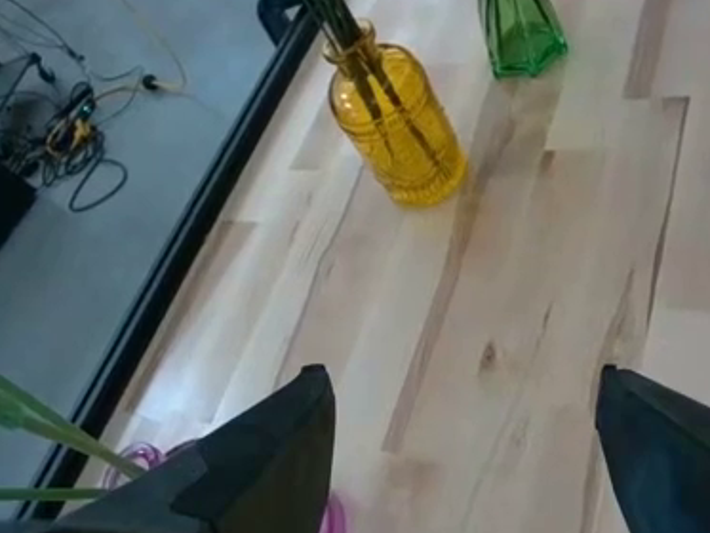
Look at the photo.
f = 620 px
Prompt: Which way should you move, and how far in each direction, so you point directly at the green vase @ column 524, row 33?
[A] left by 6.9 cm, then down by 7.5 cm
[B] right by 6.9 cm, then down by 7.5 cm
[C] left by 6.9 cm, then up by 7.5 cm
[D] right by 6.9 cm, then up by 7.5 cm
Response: D

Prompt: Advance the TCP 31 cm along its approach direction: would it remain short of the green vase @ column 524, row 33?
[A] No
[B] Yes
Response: B

